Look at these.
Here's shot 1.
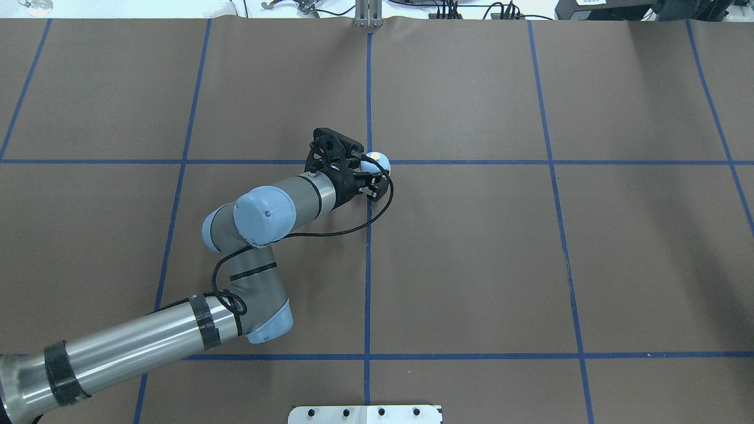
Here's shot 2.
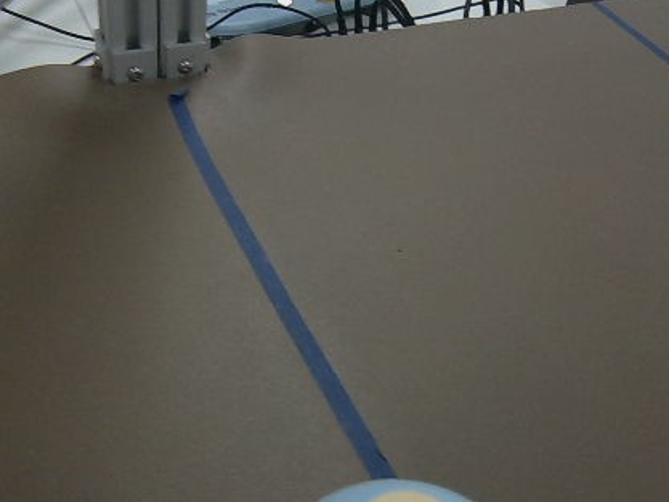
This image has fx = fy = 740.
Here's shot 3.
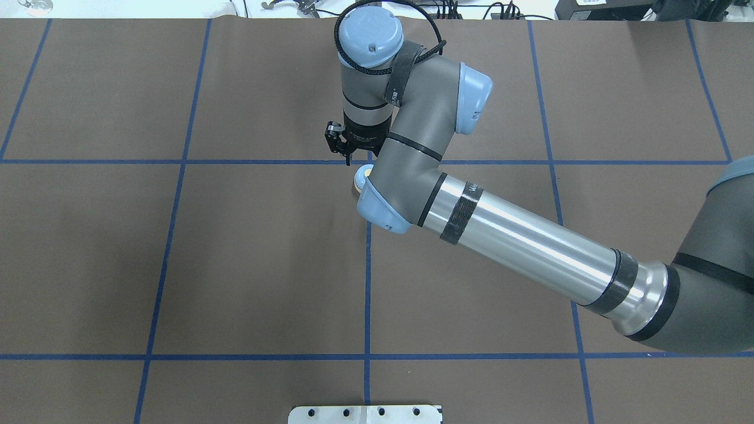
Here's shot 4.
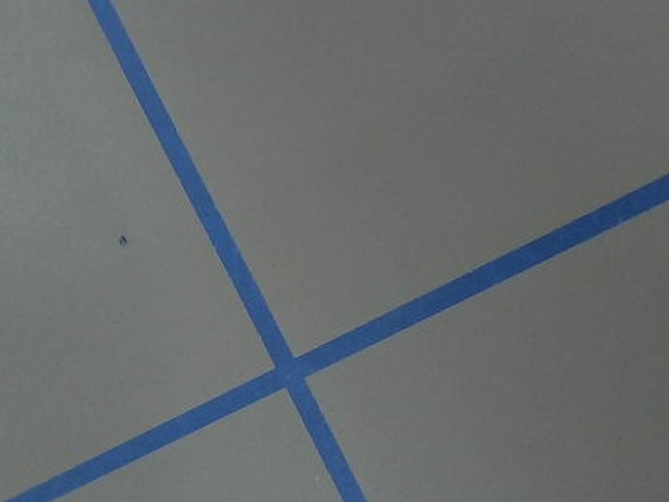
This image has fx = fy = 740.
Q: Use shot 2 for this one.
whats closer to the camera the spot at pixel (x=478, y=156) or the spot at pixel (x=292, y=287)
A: the spot at pixel (x=292, y=287)
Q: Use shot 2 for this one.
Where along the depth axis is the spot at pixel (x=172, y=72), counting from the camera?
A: approx. 0.410 metres
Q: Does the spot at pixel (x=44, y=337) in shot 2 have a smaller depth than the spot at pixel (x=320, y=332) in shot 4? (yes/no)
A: yes
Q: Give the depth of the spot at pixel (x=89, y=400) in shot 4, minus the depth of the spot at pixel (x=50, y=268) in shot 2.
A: 0.065 metres
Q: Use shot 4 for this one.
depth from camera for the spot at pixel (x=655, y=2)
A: approx. 0.301 metres
